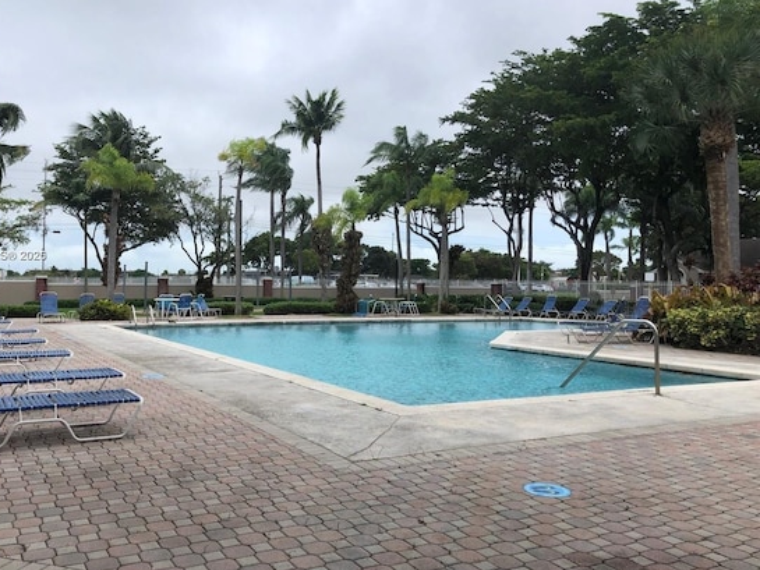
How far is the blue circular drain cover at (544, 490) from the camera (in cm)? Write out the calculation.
Edge pixels: (523, 488), (571, 492)
Physical span ~ 32.9 cm
Apparent span = sqrt((571 - 523)**2 + (492 - 488)**2) = 48 px
Focal length ~ 680 px
Distance from the camera = focal length * physical span / apparent span = 680 * 32.9 / 48 = 466.1 cm
